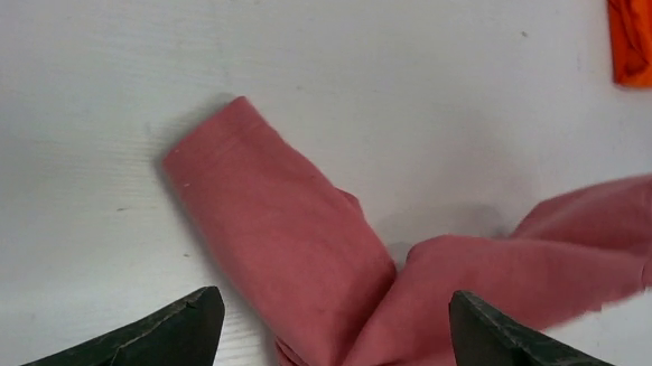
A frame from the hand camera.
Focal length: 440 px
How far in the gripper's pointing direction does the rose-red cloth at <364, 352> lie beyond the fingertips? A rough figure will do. 55 millimetres
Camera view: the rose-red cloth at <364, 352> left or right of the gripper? Right
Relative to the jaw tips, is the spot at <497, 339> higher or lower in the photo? Lower
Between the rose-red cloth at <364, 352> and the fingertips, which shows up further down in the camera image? The rose-red cloth at <364, 352>
